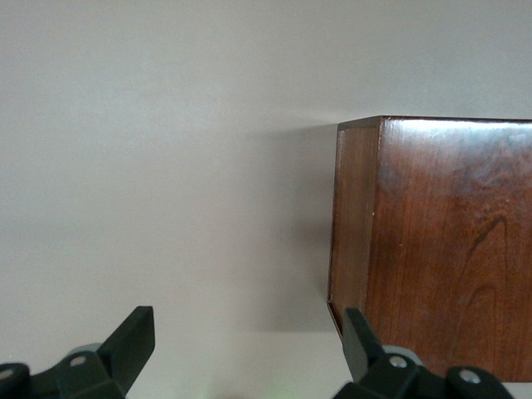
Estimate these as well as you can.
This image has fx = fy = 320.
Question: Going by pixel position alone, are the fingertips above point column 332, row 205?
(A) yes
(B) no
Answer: (B) no

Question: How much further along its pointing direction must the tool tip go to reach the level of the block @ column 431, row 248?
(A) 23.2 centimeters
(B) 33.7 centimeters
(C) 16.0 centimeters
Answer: (A) 23.2 centimeters

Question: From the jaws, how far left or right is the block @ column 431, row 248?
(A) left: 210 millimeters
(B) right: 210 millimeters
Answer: (B) right: 210 millimeters

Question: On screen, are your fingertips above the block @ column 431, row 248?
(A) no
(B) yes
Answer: (A) no

